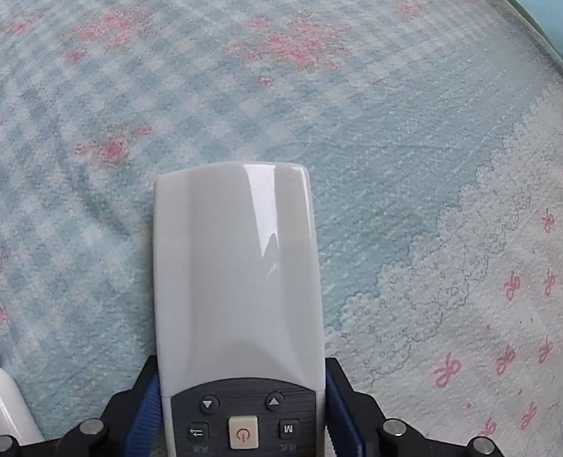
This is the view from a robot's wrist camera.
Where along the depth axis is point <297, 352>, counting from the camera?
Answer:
around 0.098 meters
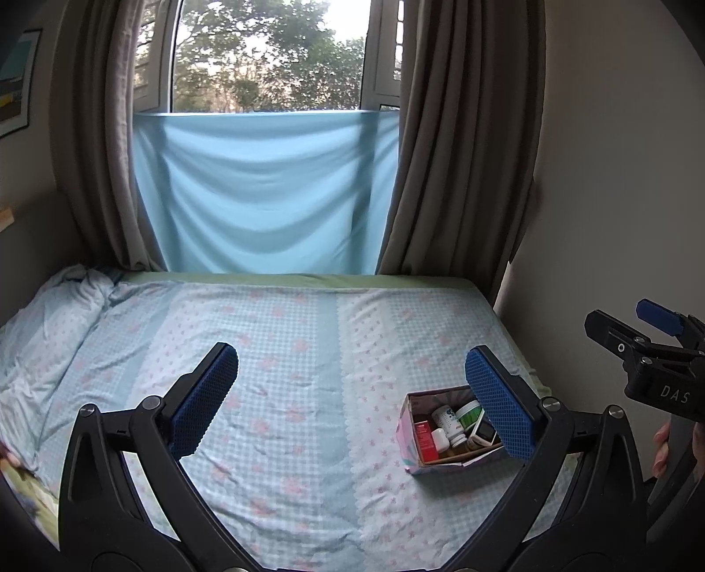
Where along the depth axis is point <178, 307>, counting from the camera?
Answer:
around 0.897 meters
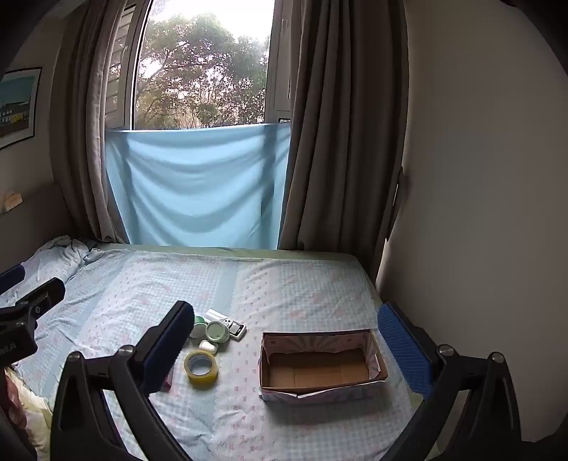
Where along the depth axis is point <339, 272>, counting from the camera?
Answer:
around 0.965 meters
